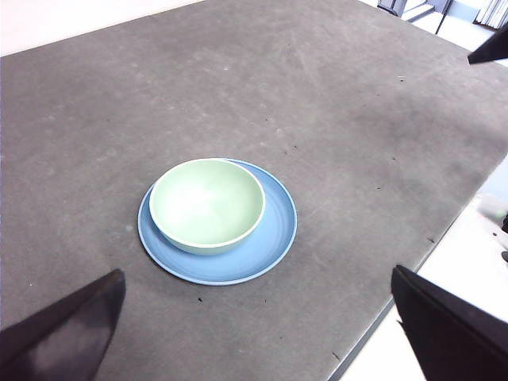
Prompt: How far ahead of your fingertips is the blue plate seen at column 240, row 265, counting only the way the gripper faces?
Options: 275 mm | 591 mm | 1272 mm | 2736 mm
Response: 275 mm

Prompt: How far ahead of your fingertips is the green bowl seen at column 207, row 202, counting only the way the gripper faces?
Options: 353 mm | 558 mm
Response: 353 mm

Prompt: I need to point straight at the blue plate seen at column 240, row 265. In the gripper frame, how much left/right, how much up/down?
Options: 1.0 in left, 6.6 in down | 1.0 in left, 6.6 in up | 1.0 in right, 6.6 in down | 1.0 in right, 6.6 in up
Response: 1.0 in left, 6.6 in down

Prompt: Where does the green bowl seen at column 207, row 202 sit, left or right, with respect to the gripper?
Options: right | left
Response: left

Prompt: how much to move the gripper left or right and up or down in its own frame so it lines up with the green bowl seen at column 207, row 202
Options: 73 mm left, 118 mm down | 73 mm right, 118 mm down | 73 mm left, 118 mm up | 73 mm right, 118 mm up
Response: 73 mm left, 118 mm down

